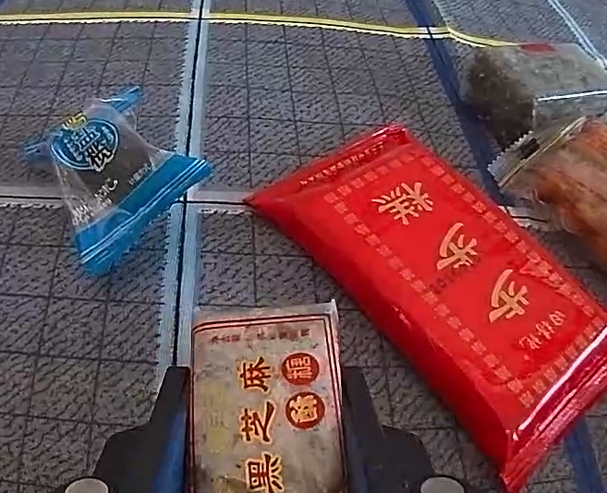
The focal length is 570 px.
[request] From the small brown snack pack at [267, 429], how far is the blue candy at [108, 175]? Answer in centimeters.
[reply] 8.5
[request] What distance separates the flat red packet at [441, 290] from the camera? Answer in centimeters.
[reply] 14.3
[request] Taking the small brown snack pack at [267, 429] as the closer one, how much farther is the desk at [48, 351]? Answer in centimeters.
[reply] 3.3
